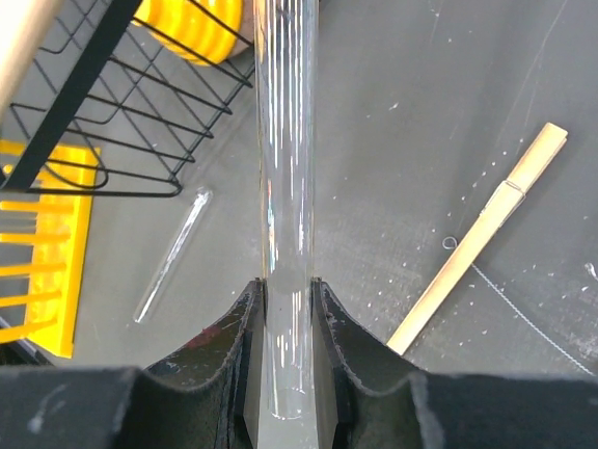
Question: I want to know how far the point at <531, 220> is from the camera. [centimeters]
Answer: It's 24.5 cm away.

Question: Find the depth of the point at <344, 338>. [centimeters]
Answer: 9.0 cm or so.

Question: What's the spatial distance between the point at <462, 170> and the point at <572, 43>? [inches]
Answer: It comes to 3.7 in.

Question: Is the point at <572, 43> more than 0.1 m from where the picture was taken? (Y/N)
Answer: Y

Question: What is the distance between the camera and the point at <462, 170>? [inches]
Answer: 10.4 in.

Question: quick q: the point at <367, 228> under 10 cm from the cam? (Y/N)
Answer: N

